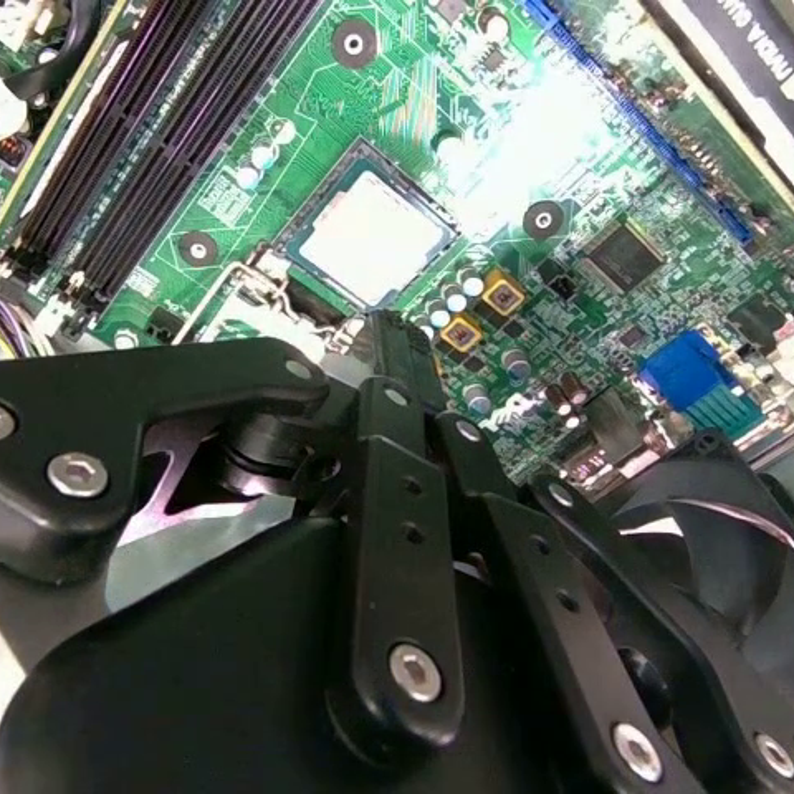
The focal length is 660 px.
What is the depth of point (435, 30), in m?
0.169
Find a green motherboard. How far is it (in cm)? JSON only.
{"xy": [429, 164], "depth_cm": 18.9}
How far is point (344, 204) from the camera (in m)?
0.191
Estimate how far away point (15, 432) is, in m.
0.072
